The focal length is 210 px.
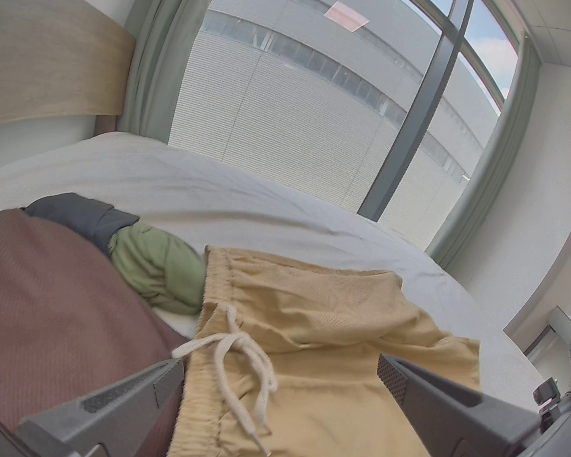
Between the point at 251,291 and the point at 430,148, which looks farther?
the point at 430,148

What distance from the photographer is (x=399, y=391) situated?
62 mm

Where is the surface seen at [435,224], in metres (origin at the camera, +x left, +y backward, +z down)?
(-1.308, -1.620, -0.070)

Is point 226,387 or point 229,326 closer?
point 226,387

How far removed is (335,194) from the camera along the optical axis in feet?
4.661

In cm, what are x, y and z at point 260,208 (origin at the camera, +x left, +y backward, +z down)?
(6.9, -57.3, -5.6)

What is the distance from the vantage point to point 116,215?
0.209 meters

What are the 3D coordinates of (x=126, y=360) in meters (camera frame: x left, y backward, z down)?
(0.104, -0.097, 0.083)

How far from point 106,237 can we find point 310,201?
86.7 centimetres

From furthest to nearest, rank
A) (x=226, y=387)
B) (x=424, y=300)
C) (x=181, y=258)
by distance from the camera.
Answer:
(x=424, y=300) → (x=181, y=258) → (x=226, y=387)

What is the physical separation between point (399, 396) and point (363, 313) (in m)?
0.204

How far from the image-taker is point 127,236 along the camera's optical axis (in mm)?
189

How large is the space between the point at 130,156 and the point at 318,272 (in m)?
0.661

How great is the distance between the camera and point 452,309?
0.547m

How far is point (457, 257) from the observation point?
160.4 centimetres

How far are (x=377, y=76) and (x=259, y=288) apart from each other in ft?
4.954

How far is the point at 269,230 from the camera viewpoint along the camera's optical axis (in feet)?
1.533

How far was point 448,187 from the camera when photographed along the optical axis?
1.486m

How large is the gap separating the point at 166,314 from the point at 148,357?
0.243 feet

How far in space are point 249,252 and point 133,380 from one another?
0.288 meters

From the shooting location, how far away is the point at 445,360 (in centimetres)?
25.0

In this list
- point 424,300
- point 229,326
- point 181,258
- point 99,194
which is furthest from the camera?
point 424,300

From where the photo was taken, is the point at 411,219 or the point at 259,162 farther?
the point at 411,219
